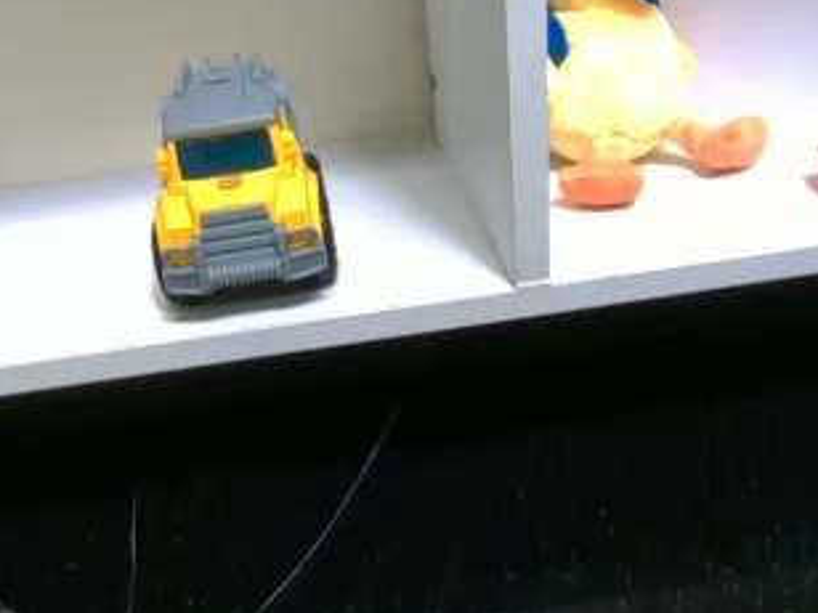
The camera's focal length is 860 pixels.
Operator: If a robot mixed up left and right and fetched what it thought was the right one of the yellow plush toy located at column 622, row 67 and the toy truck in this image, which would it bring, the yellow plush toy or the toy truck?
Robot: The toy truck
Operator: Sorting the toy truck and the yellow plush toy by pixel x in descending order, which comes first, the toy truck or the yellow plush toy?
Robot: The yellow plush toy
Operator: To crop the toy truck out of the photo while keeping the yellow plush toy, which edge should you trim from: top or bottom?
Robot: Bottom
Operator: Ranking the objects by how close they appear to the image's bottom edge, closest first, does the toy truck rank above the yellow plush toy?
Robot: Yes
